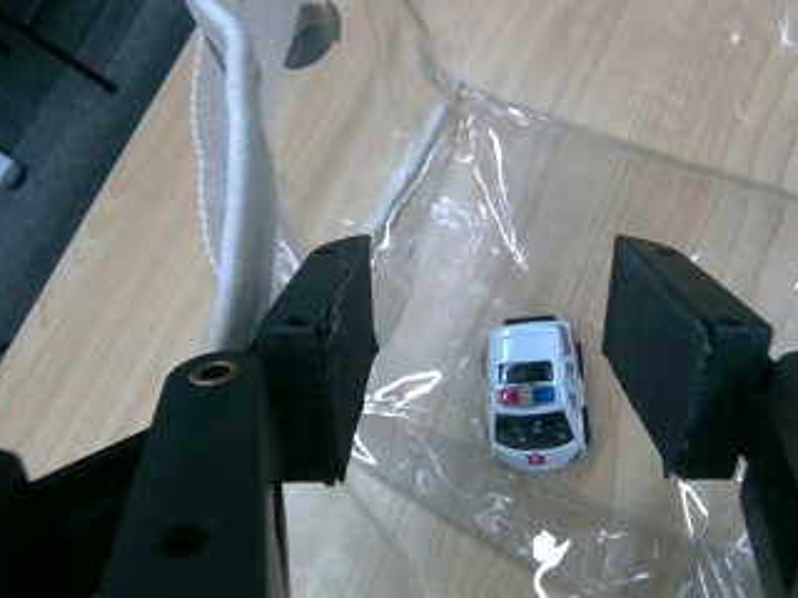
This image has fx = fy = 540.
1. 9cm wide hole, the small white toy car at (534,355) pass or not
yes
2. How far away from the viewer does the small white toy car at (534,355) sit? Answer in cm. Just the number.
21.0
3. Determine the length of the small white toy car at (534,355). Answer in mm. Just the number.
61
